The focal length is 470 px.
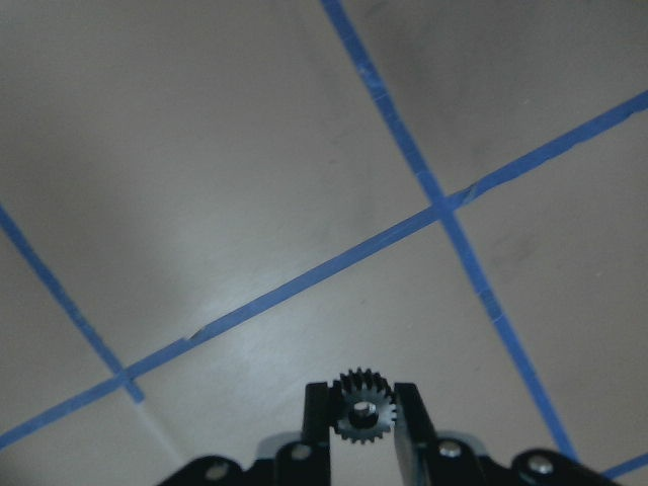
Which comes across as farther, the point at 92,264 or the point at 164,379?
the point at 164,379

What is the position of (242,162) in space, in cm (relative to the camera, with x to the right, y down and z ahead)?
(-5.1, -4.9, 28.6)

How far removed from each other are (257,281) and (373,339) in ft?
0.284

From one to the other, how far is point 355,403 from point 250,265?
17.5 centimetres

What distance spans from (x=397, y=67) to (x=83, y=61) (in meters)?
0.181

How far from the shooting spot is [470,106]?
0.903 feet

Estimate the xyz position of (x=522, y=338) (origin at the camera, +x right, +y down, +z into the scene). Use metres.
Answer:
(0.132, 0.064, 0.315)

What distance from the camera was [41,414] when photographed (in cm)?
33.7

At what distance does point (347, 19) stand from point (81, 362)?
0.283 metres

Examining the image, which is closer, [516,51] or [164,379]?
[516,51]

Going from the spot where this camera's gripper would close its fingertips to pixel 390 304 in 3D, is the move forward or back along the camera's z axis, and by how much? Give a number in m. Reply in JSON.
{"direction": "forward", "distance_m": 0.150}

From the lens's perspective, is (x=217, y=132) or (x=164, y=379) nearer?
(x=217, y=132)

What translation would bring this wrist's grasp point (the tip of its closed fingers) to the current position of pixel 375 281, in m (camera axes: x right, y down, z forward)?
(0.020, -0.032, 0.146)

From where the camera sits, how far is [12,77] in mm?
275

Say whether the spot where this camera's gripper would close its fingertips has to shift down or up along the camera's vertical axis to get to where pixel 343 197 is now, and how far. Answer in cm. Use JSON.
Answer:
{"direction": "up", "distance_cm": 8.6}

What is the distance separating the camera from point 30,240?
0.301 meters

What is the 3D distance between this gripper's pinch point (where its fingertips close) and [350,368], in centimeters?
16.5

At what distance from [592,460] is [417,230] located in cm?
22.0

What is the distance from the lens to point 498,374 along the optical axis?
32.3 cm

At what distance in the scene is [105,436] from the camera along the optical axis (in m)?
0.341

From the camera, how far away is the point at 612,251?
29.8 centimetres

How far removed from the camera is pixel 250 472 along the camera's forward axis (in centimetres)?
10.4

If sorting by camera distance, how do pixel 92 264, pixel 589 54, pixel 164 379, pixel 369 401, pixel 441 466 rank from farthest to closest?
pixel 164 379 > pixel 92 264 > pixel 589 54 > pixel 369 401 > pixel 441 466

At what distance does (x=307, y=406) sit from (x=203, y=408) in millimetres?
224

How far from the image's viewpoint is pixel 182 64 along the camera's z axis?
0.271m

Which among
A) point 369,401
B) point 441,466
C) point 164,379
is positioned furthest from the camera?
point 164,379

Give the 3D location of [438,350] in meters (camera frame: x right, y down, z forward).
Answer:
(0.076, 0.073, 0.318)
